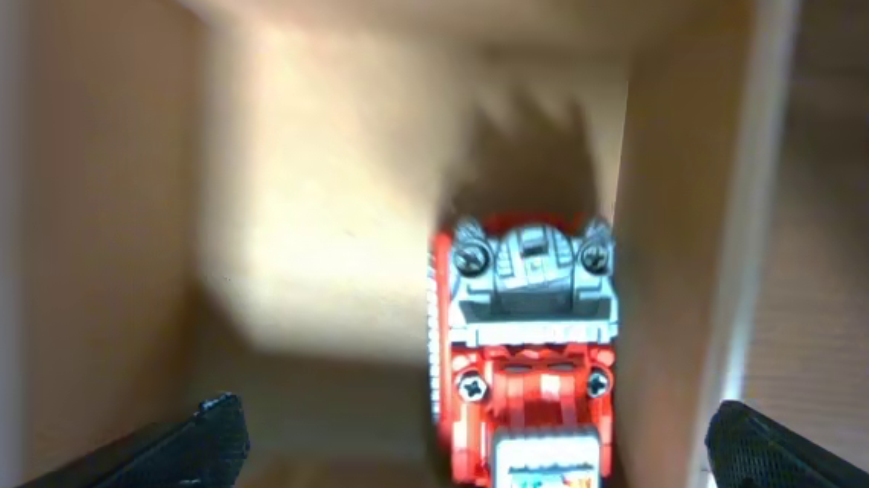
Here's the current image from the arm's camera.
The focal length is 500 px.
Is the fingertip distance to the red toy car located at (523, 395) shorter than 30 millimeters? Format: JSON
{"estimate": false}
